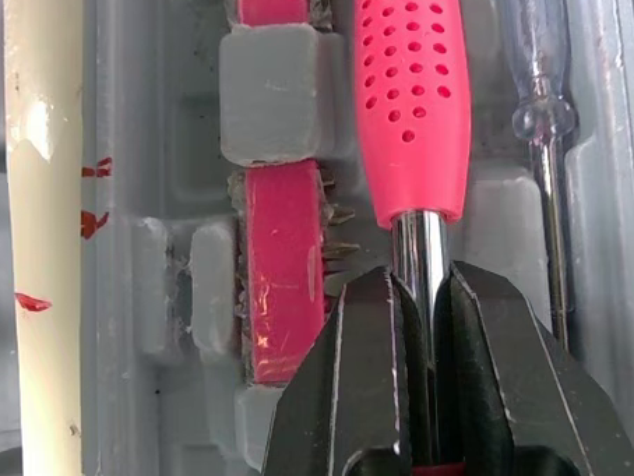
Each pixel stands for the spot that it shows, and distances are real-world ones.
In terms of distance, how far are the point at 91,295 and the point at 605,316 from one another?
0.104 metres

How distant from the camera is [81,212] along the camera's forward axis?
0.390 ft

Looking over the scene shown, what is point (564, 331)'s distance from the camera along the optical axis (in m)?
0.103

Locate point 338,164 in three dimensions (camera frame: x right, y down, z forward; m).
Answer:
(0.005, -0.016, 0.116)

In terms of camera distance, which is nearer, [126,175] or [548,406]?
[548,406]

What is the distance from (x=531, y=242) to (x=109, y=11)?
0.104 m

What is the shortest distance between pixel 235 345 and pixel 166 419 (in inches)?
0.93

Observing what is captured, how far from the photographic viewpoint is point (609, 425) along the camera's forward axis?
0.058 meters

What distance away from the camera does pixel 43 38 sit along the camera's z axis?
15.1cm

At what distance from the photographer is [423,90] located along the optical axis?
9.6 cm

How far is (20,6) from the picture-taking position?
15.4 cm

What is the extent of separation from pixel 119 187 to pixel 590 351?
103mm

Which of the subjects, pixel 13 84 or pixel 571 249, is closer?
pixel 571 249

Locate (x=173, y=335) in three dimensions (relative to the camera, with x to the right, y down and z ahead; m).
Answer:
(-0.031, 0.021, 0.119)

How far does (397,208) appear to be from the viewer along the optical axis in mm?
93

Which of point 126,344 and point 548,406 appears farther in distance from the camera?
point 126,344

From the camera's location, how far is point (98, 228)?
119mm

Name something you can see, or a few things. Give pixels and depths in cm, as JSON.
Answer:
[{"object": "hammer", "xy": [412, 67], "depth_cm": 9.8}]
